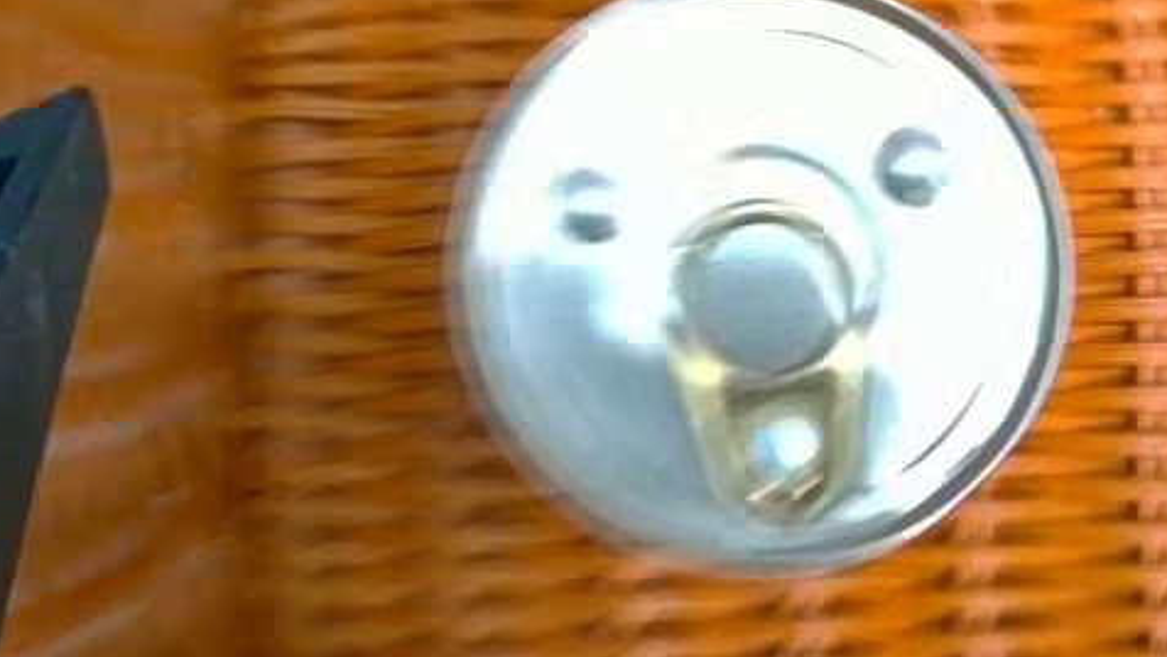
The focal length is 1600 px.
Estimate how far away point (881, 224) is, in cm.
18.6
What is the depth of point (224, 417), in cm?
22.3
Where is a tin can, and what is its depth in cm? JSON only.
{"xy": [756, 246], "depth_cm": 18.6}
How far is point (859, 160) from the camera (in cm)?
18.6
